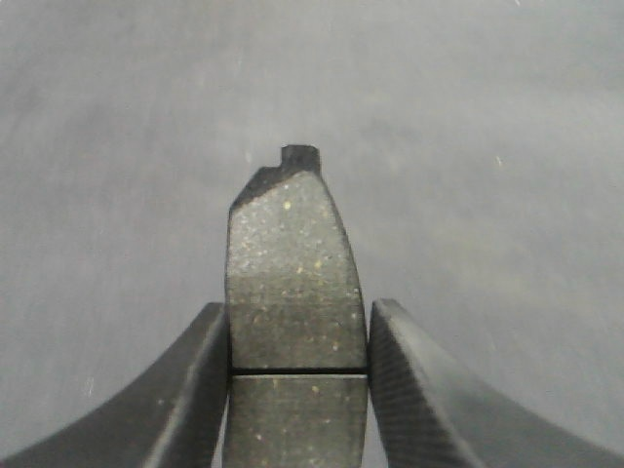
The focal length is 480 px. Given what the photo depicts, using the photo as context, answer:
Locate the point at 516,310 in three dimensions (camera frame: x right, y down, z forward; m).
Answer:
(0.161, 0.073, 0.361)

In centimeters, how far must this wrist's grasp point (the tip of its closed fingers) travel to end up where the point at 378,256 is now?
29.7

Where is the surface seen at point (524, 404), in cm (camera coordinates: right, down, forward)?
(16.7, 14.3, 36.2)

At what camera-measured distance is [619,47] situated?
736 mm

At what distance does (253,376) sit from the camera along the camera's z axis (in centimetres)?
8.2

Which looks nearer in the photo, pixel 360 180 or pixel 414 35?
pixel 360 180

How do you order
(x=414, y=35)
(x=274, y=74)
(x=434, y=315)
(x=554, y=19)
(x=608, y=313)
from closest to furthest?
(x=434, y=315)
(x=608, y=313)
(x=274, y=74)
(x=414, y=35)
(x=554, y=19)

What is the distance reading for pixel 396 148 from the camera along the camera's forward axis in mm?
542

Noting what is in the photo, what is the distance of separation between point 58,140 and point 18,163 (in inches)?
1.79

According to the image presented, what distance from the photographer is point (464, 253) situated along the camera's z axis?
0.40 meters

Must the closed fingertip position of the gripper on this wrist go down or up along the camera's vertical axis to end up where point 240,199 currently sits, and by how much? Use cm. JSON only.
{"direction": "up", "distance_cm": 3.4}

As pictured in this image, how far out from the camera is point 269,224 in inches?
3.59

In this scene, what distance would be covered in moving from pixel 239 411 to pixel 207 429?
0.03m

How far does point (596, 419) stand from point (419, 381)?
0.36m

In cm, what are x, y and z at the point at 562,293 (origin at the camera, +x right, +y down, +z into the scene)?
(23.0, 7.2, 42.6)

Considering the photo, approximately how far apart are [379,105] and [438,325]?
313mm

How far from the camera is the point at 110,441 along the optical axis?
6.4cm

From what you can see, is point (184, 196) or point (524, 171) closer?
point (184, 196)

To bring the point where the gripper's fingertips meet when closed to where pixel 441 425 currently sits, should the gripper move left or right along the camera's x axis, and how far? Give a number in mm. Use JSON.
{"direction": "right", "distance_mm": 20}

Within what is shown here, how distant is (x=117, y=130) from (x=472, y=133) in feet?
1.33

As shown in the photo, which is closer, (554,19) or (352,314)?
(352,314)

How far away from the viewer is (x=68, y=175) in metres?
0.48

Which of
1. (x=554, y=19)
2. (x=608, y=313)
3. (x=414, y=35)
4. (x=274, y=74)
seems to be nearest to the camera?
(x=608, y=313)

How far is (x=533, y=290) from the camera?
0.43 m

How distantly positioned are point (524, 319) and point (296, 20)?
21.32 inches

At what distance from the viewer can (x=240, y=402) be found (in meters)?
0.08

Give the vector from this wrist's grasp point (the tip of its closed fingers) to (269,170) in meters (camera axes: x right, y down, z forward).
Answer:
(-0.009, -0.043, 0.021)
